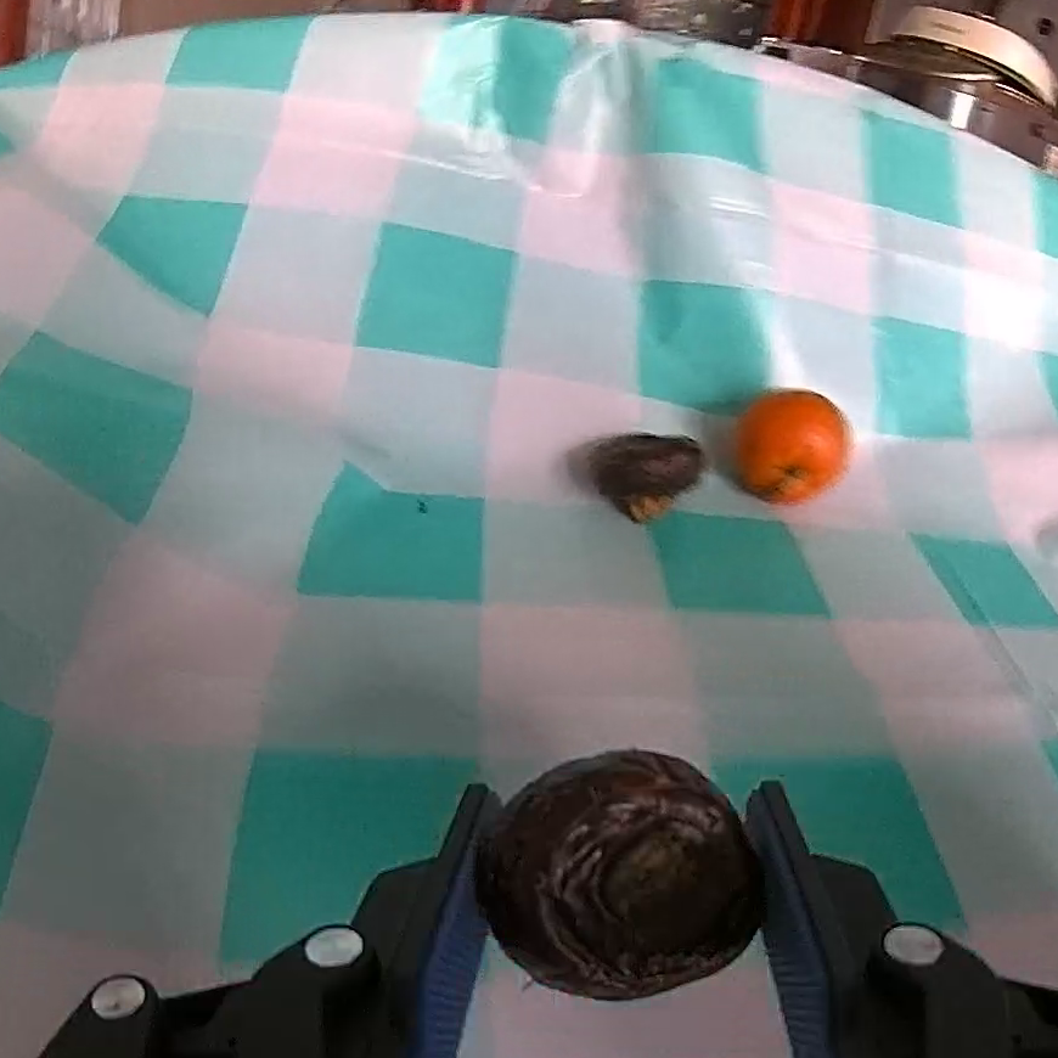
A gripper closing on the small dark shrivelled fruit at pixel (646, 470) needs an opening of about 3.2 centimeters.
The nearer to the camera, of the white lid and the dark wrinkled round fruit at pixel (619, 887), is the dark wrinkled round fruit.
Of the two, the small dark shrivelled fruit at pixel (646, 470) and the checked tablecloth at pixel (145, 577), the farther is the small dark shrivelled fruit.
Going straight from the dark wrinkled round fruit at pixel (619, 887) to the checked tablecloth covers 15.4 centimeters.
